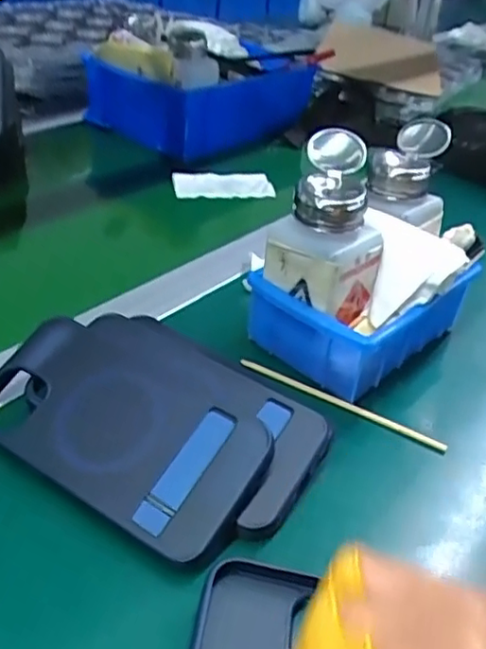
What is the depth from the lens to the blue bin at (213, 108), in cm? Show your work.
Opposite edges: (86, 92), (308, 101)
Actual size parallel to the image plane ≈ 25.7 cm
Size in pixels = √((308 - 86)² + (101 - 92)²) = 222 px
Focal length ≈ 630 px
Distance = focal length × actual size / size in pixels = 630 × 25.7 / 222 = 72.9 cm
